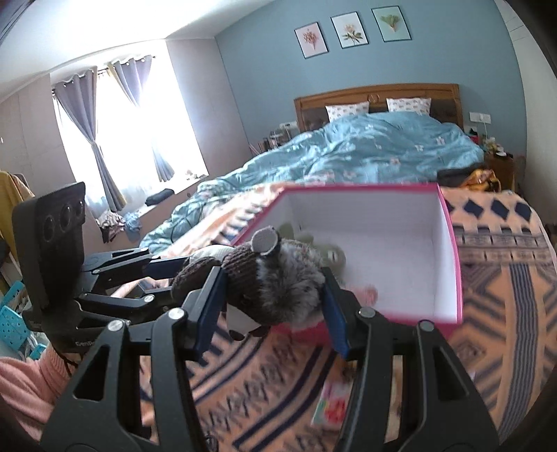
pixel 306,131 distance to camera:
224 cm
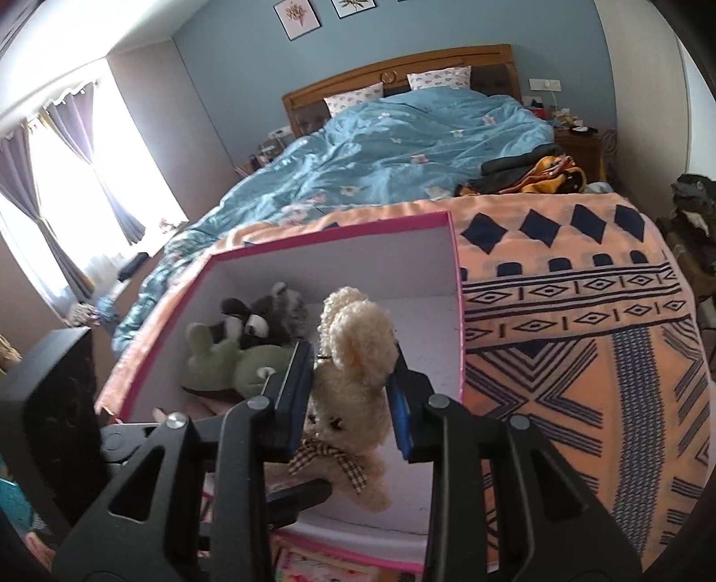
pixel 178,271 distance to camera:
81 cm
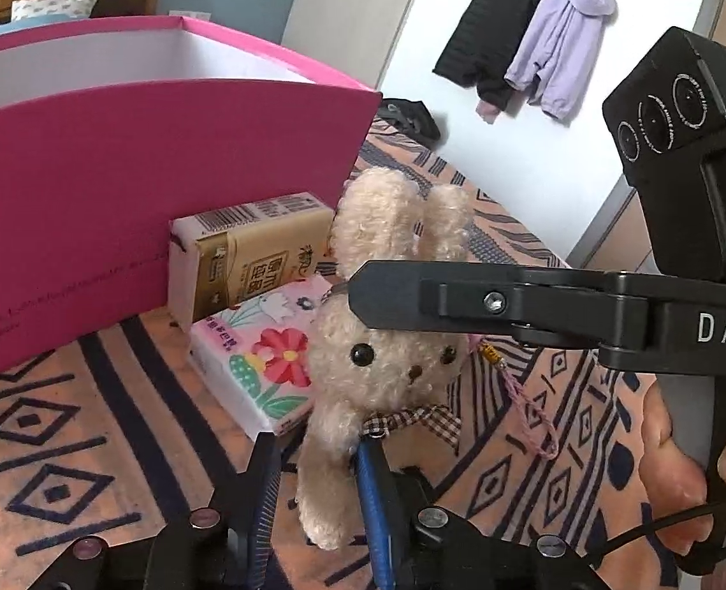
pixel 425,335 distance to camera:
12 cm
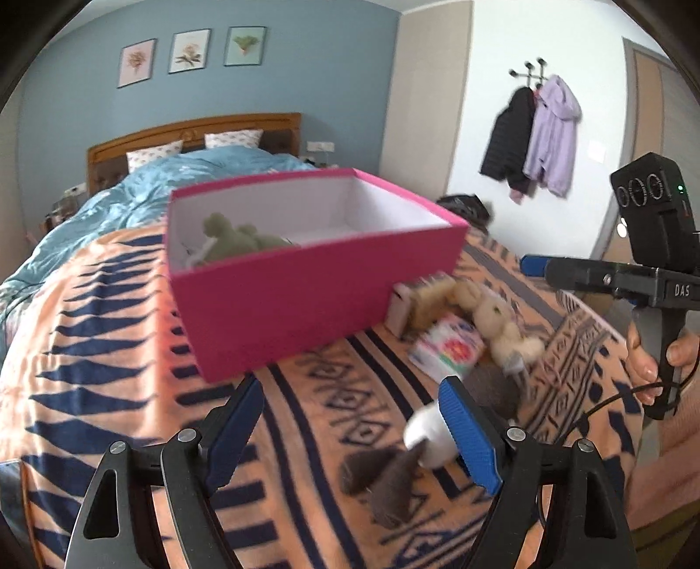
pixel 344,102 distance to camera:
181 cm
